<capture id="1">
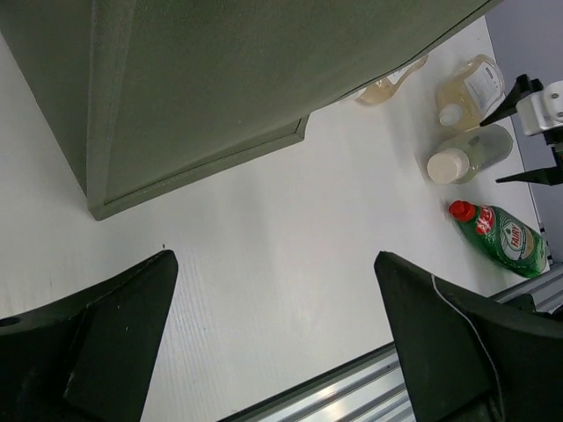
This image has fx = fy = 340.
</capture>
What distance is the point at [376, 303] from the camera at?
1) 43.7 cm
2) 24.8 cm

1

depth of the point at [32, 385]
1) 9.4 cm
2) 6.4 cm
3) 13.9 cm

2

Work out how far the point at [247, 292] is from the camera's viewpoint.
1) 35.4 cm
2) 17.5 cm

1

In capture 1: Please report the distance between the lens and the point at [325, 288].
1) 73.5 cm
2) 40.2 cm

2

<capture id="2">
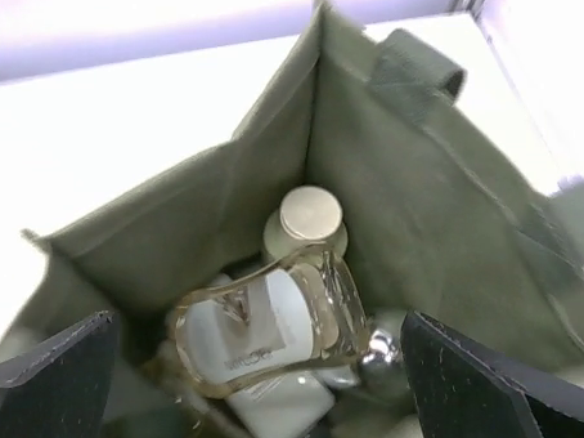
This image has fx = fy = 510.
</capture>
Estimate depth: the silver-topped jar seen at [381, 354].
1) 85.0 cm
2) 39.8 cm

2

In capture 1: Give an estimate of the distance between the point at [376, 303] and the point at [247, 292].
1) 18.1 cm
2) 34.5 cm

1

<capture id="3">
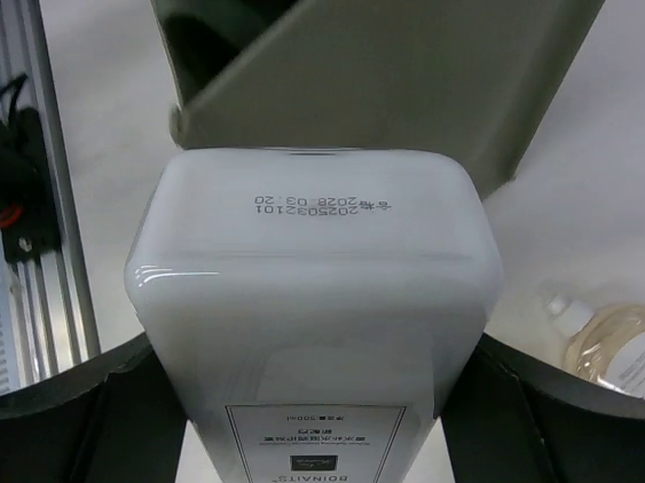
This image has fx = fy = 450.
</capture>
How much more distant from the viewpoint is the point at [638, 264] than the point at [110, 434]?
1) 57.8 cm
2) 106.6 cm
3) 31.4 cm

3

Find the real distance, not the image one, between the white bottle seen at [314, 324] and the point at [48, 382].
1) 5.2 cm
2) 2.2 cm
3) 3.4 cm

1

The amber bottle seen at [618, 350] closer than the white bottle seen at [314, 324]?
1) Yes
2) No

2

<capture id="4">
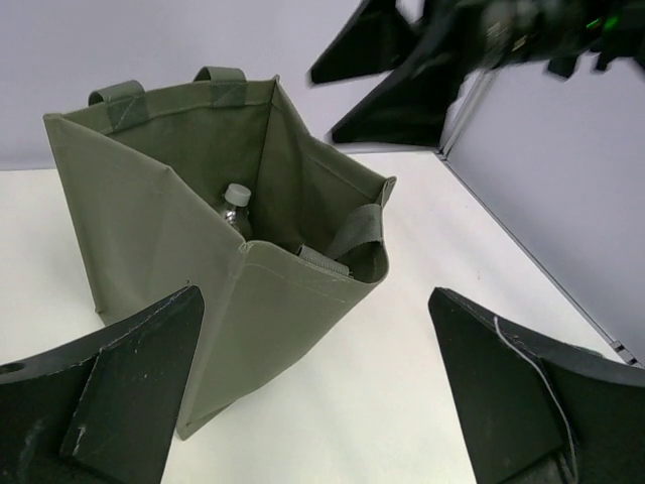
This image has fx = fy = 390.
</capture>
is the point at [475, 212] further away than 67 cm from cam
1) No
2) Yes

2

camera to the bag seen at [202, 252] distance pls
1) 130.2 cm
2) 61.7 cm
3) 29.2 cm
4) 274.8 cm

3

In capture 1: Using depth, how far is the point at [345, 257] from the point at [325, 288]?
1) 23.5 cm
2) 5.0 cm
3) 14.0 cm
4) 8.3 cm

2

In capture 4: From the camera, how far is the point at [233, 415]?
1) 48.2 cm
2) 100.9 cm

1

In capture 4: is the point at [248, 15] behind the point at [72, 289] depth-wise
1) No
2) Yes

2

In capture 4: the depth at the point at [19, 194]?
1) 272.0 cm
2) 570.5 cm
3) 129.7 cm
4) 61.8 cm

4

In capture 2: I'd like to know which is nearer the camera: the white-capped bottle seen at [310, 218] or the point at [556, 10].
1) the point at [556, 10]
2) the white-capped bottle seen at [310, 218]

2

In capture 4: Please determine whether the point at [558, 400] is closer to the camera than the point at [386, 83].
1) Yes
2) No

1

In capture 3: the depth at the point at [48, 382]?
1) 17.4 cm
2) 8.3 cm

2

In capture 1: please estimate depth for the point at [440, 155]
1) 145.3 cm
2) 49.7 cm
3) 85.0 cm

2

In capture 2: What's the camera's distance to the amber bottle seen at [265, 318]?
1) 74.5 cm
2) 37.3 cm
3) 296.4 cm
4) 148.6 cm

2

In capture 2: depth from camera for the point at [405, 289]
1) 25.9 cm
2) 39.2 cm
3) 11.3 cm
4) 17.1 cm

2

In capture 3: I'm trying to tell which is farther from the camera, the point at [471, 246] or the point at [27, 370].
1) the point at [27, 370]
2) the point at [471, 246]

1

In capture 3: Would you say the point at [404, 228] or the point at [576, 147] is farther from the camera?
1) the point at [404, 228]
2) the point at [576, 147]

2

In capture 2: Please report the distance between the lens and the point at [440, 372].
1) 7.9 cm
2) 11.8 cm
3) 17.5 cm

2

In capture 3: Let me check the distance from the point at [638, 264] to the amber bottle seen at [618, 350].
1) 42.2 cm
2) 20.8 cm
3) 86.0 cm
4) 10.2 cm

4

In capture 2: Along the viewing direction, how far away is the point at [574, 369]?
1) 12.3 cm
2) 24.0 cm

2

